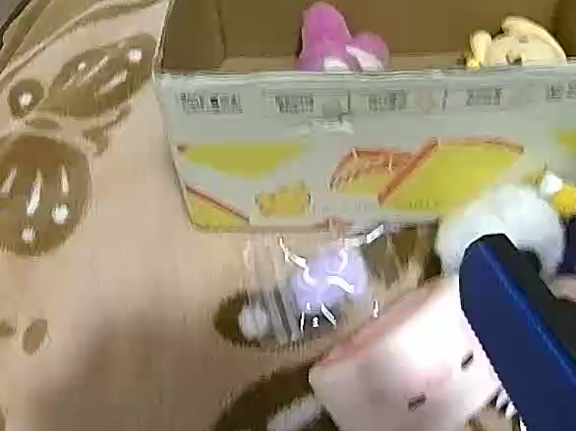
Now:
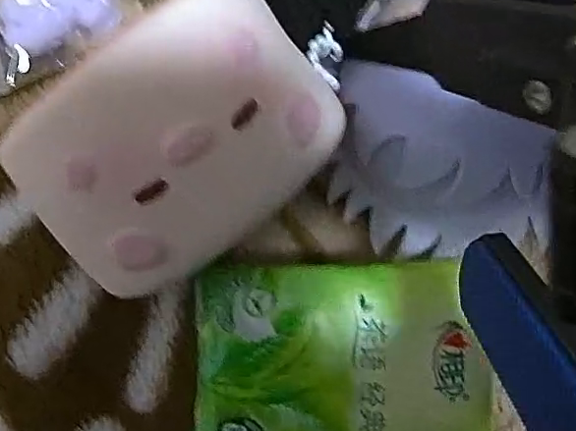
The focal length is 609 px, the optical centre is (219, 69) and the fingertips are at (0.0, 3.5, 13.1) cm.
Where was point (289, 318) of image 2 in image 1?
out of view
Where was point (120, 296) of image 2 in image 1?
out of view
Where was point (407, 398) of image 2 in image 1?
out of view
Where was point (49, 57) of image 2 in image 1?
[327, 317]
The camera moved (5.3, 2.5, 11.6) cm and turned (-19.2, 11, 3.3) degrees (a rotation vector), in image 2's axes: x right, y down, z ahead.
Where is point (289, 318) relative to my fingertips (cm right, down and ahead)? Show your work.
Match in image 1: out of view, so can't triangulate
Depth by eye ≈ 13.3 cm
Right of the camera ≈ 1.6 cm
Down from the camera ≈ 5.8 cm
From the fingertips = (right, down, depth) - fingertips = (1.6, 5.8, 13.3) - (0.0, 3.5, 13.1) = (1.6, 2.3, 0.2) cm
Would closing now pinch that exact spot? no
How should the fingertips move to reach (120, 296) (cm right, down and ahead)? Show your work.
Match in image 1: out of view, so can't triangulate
Depth by eye ≈ 13.6 cm
Right of the camera ≈ -2.4 cm
Down from the camera ≈ 5.4 cm
From the fingertips = (right, down, depth) - fingertips = (-2.4, 5.4, 13.6) - (0.0, 3.5, 13.1) = (-2.4, 1.9, 0.5) cm
Would closing now pinch that exact spot? no
